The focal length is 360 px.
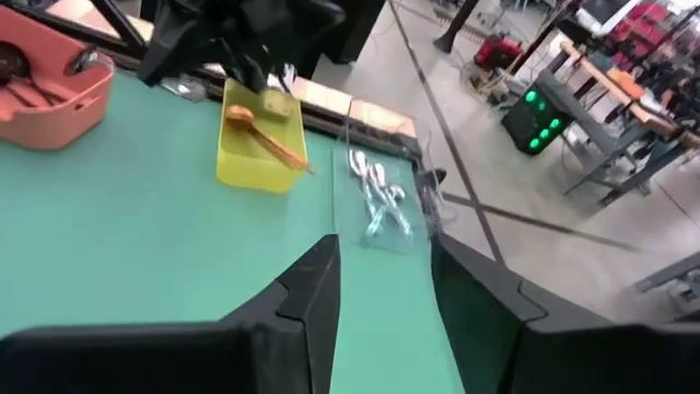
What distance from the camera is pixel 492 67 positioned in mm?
4239

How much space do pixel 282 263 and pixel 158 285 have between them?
0.15m

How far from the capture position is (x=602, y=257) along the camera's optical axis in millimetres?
2649

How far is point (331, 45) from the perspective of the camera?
263.5 centimetres

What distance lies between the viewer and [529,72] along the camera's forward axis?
412.3cm

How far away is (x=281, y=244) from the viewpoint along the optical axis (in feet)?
1.62

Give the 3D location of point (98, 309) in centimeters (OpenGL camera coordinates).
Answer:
(-24.9, -11.3, -35.0)

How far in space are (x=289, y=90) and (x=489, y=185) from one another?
2249 millimetres

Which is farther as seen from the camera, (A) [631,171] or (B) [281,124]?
(A) [631,171]

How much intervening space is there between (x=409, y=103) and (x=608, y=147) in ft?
5.43

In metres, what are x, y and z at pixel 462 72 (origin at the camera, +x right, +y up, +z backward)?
(1.282, 1.399, -4.061)

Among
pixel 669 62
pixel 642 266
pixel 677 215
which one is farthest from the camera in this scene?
pixel 677 215

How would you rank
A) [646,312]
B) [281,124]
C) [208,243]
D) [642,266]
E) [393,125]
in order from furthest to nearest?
[642,266] → [646,312] → [393,125] → [281,124] → [208,243]

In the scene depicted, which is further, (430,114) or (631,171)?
(631,171)

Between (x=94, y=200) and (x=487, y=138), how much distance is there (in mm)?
3192

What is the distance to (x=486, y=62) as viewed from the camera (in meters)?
4.23

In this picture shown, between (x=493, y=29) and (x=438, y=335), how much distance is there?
5272 millimetres

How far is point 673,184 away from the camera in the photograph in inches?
168.43

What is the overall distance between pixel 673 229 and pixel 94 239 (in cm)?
480.6

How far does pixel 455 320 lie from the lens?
0.09m

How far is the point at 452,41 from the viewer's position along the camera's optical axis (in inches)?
165.30

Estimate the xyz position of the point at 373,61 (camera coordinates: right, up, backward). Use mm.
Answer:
(214, 1210, -3229)
